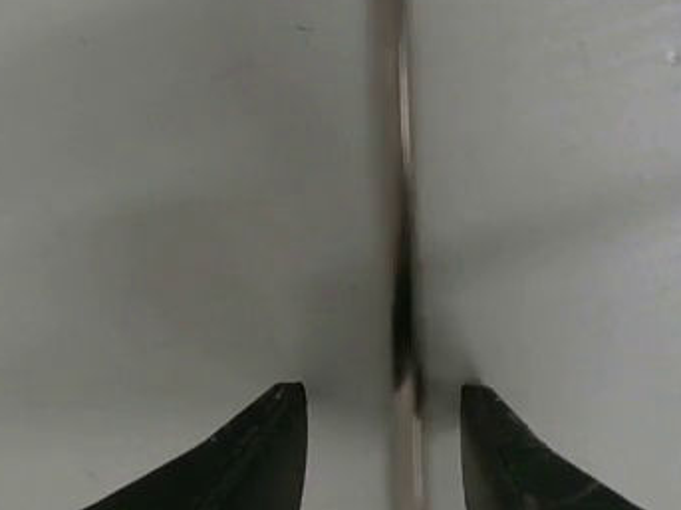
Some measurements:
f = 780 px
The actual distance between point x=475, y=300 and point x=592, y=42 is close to 47 mm.
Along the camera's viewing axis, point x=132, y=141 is 134 mm out.
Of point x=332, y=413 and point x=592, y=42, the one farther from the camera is point x=332, y=413.
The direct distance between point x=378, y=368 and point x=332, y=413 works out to 15 mm.
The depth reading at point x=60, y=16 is 127 mm.
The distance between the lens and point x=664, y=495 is 147 mm.
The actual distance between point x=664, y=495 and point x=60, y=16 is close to 138 mm.
